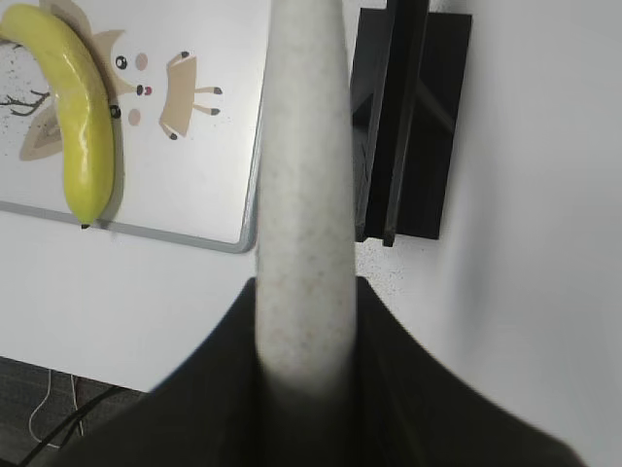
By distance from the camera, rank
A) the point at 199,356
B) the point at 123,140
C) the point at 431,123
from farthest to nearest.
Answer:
the point at 123,140, the point at 431,123, the point at 199,356

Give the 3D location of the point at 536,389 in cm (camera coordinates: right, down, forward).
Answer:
(15.5, 12.0, 33.3)

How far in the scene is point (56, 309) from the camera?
15.72 inches

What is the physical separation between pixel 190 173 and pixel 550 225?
0.261 meters

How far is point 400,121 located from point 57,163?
0.296 m

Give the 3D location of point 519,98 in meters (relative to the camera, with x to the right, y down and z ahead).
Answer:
(0.139, -0.079, 0.324)

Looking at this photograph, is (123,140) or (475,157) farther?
(123,140)

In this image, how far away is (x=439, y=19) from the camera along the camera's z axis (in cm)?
32.8

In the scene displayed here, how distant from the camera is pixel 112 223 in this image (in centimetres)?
38.2

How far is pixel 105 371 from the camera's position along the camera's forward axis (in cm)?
39.4

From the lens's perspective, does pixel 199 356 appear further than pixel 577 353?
No

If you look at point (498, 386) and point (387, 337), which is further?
point (498, 386)

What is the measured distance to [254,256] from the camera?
366mm

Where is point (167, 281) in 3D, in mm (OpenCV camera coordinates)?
(-115, 52, 380)

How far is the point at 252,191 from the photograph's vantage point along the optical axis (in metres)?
0.359

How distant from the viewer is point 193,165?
365 mm

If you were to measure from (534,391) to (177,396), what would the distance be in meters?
0.328

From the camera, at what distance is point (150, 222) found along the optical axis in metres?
0.375

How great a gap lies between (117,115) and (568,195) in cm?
33.4

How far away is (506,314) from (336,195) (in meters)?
0.283

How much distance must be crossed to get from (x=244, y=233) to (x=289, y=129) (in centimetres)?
27.3

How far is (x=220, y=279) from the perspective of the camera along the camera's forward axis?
0.371 metres

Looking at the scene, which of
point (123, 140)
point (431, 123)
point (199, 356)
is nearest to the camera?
point (199, 356)
